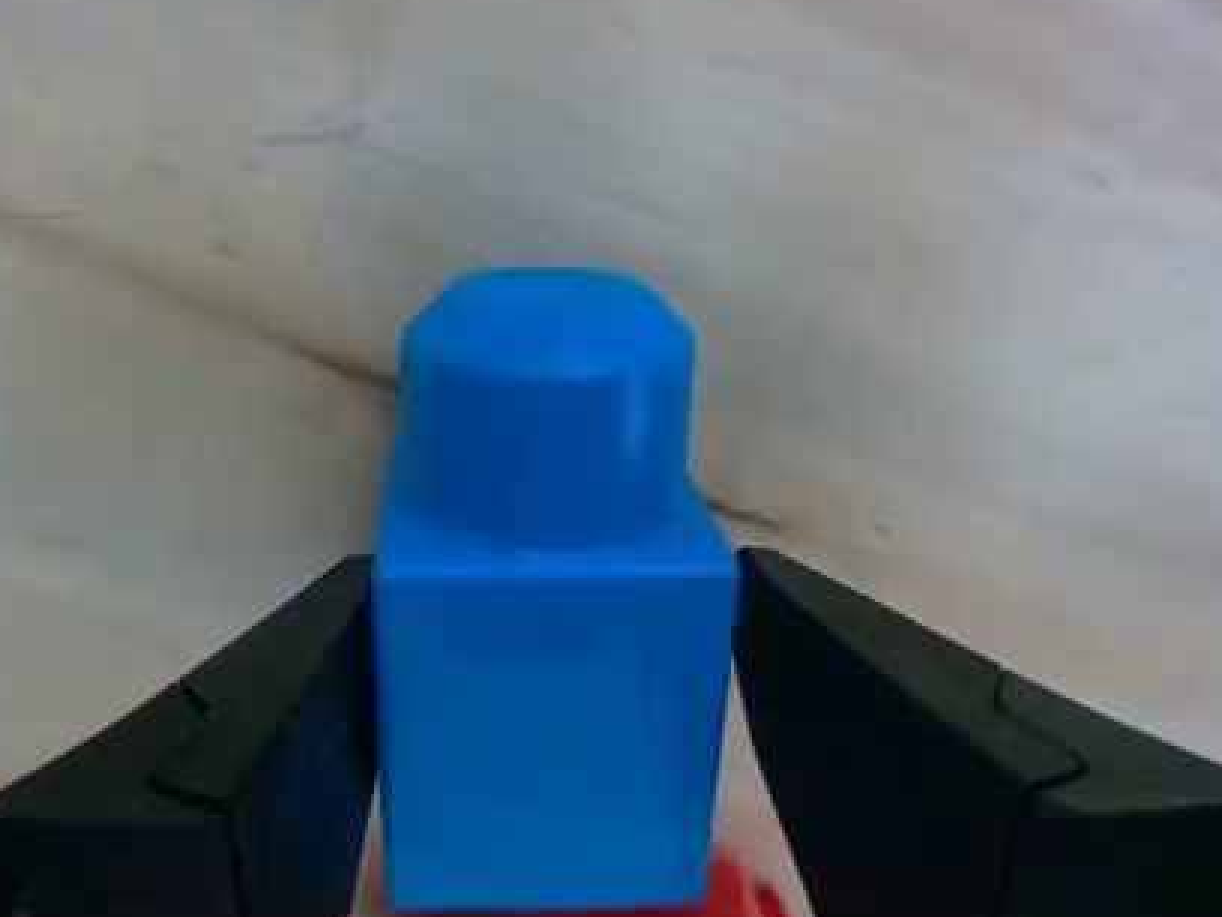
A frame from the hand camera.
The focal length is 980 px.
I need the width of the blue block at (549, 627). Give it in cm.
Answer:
roughly 3.2 cm
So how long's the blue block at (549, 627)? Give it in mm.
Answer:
roughly 63 mm
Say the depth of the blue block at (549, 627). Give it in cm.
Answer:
roughly 8.6 cm
